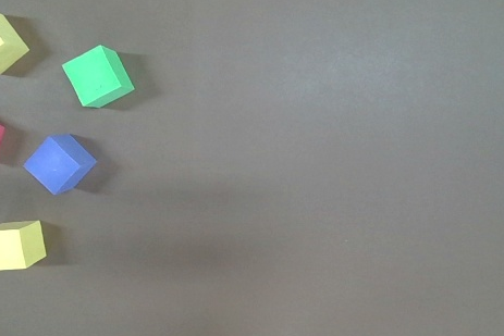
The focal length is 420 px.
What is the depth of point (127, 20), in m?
0.601
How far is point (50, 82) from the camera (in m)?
0.622
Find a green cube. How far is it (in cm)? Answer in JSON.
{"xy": [98, 77], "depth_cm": 56.0}
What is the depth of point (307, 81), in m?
0.608
